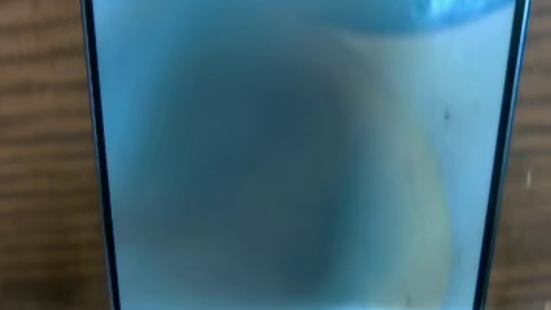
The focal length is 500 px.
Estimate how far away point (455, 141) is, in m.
0.094
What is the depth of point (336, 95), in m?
0.091
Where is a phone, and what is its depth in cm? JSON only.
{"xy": [304, 44], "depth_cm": 8.8}
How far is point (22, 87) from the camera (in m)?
0.099
